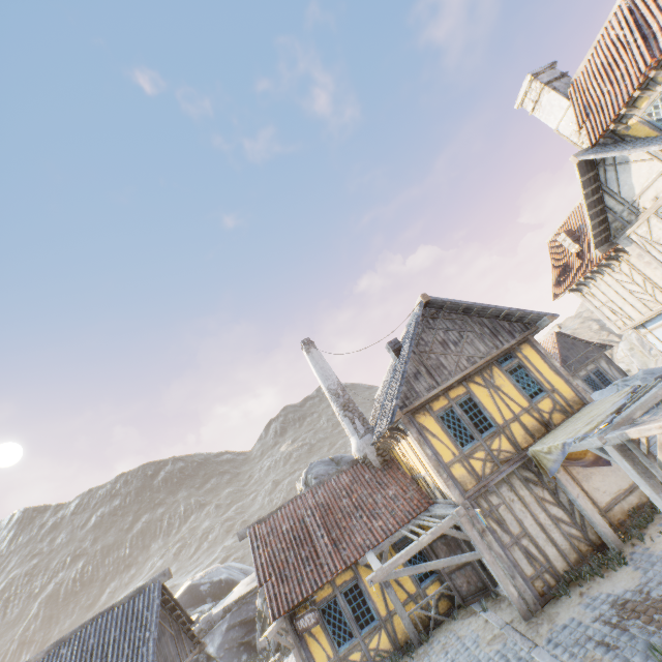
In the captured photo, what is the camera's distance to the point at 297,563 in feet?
39.3

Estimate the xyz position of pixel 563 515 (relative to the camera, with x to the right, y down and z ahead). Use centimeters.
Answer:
(674, 536, 961)

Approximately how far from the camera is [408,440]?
11.3 metres

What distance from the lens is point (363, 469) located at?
14.5 meters

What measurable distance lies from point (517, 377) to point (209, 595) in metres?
32.9

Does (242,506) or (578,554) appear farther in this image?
(242,506)

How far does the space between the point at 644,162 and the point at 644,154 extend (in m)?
0.26

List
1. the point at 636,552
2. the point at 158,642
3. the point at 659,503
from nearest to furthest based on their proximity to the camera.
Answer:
the point at 659,503 → the point at 636,552 → the point at 158,642

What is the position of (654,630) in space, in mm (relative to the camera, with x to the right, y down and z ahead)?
(6134, 5683, 6281)

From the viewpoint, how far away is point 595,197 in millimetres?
12383

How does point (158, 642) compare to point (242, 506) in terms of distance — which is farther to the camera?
point (242, 506)

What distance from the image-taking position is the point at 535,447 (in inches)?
382

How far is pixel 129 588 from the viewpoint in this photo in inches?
2589

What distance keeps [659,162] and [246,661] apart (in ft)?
98.7

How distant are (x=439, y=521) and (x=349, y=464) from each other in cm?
591

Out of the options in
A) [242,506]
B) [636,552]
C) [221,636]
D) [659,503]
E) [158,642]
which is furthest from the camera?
[242,506]

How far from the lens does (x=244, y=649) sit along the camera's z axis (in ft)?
64.5

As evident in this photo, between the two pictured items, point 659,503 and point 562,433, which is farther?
point 562,433

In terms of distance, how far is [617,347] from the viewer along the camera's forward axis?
5044cm

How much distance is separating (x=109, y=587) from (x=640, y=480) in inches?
3820

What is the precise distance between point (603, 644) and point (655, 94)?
14570mm

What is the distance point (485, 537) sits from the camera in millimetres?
9359

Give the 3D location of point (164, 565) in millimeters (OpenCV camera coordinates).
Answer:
(-32790, 46273, 65375)
